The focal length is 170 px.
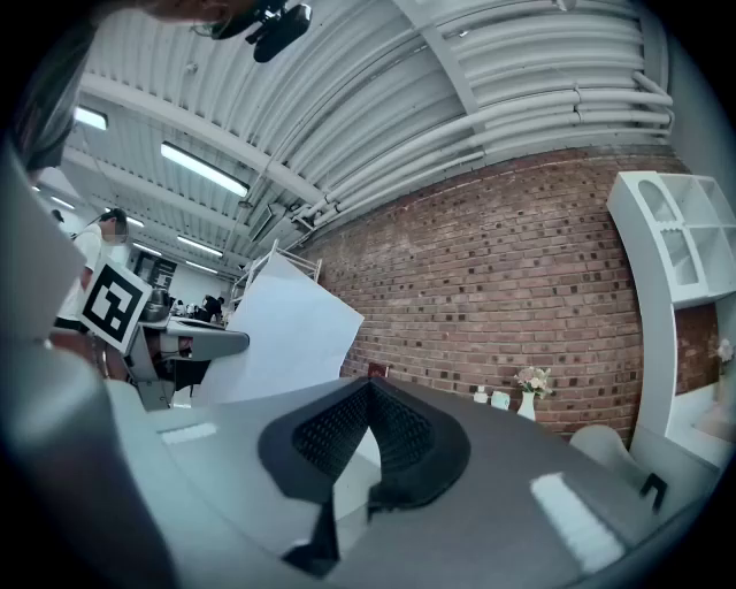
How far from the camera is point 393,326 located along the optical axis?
4.102 feet

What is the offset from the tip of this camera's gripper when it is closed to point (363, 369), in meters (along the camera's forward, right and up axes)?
(1.203, -0.042, -0.561)

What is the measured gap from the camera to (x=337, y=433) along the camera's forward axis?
2.88 inches

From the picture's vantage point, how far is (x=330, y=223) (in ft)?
7.805

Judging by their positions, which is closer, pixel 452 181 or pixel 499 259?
pixel 499 259

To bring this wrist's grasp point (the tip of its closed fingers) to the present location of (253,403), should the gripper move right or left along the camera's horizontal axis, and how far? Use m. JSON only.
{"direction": "left", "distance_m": 0.047}

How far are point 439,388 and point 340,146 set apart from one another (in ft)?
7.249

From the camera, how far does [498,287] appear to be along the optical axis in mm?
852

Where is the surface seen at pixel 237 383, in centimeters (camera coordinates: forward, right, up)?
(18.6, -18.0, -12.4)

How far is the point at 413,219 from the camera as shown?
1.394m

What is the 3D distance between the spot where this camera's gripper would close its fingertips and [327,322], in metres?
0.152

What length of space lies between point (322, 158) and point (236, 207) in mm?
1997

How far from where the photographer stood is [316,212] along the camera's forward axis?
6.287ft

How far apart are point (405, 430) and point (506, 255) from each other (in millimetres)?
1143

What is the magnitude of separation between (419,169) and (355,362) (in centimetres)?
168.1

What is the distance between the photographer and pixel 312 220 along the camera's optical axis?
2.180 metres

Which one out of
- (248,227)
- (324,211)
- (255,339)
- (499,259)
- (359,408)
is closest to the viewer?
(359,408)

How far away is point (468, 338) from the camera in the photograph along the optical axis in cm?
89.4

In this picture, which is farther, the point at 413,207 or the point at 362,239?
the point at 362,239

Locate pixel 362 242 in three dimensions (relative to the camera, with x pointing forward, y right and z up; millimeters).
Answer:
(1760, -75, 523)

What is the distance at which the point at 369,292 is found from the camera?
58.96 inches

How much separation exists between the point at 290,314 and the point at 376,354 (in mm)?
1143

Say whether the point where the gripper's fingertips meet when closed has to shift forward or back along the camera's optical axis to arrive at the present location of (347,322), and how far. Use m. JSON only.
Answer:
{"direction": "forward", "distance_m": 0.147}

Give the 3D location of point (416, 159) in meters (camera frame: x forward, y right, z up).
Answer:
(1.198, 0.384, 1.095)

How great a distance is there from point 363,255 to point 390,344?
0.894 meters

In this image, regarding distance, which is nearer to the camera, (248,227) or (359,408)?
(359,408)

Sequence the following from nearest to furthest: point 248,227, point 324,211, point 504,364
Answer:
point 504,364, point 324,211, point 248,227
